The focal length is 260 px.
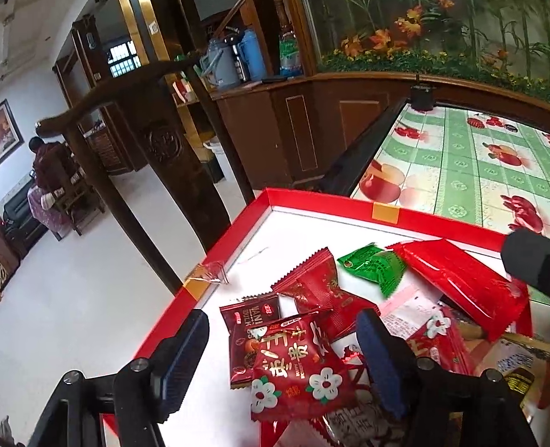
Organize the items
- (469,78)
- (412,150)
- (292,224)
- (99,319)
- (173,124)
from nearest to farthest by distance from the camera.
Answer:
(292,224) < (412,150) < (173,124) < (469,78) < (99,319)

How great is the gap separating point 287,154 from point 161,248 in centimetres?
104.1

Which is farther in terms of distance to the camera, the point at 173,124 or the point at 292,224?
the point at 173,124

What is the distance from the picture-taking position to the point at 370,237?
0.223 meters

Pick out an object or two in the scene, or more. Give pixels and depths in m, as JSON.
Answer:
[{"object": "red box", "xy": [324, 204], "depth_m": 0.244}, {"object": "flowered red packet", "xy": [301, 373], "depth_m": 0.117}]

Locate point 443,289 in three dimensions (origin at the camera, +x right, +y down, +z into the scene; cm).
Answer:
(11.1, 4.1, 13.8)

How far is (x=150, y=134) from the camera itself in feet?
1.611

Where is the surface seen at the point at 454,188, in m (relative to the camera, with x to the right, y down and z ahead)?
(0.227, -0.049, 0.268)

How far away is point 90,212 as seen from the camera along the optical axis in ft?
8.444

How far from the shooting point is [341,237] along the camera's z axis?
0.754 ft

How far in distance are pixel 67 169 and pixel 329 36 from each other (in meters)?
2.689

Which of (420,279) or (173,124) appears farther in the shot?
(173,124)

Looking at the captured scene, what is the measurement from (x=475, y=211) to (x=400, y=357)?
25.5 centimetres

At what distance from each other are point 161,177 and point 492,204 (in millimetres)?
588

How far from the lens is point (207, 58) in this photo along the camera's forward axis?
1.346 m

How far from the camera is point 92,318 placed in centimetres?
129.2

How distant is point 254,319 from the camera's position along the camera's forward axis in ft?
0.551

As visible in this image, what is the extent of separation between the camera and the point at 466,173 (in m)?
0.286
